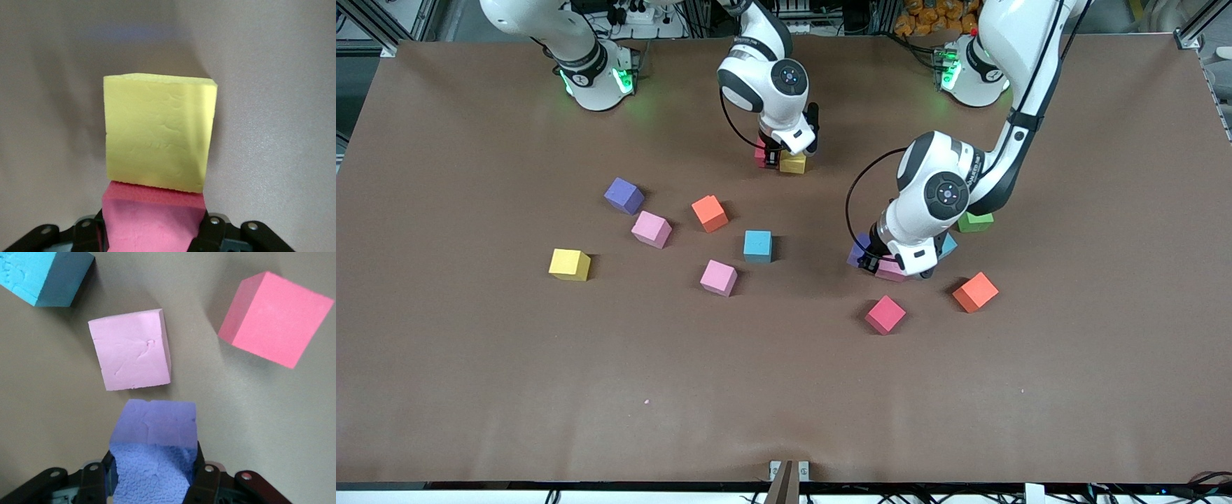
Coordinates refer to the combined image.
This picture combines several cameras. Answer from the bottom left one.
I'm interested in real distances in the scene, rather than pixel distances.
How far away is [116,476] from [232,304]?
189mm

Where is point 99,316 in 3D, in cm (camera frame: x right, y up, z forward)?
(-7.7, 7.0, 22.2)

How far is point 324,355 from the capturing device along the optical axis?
0.229m

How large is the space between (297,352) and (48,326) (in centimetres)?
25.3

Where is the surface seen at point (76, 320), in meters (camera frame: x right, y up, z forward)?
(-0.103, 0.066, 0.224)

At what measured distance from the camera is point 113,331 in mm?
168

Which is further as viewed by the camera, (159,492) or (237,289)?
(237,289)

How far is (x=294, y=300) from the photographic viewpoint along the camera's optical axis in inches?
6.10

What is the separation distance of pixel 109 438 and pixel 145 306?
179 mm

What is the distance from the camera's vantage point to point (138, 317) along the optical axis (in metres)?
0.164

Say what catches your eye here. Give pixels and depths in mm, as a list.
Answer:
- blue cube [45,275]: 156 mm

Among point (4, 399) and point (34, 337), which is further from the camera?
point (4, 399)

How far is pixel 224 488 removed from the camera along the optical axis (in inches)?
4.18

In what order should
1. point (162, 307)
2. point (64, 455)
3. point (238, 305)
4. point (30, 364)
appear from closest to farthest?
point (238, 305), point (162, 307), point (30, 364), point (64, 455)

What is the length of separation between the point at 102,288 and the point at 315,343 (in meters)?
0.240

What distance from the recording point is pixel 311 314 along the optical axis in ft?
0.518

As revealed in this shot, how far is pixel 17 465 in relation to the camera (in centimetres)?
29.9

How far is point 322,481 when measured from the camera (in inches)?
11.46
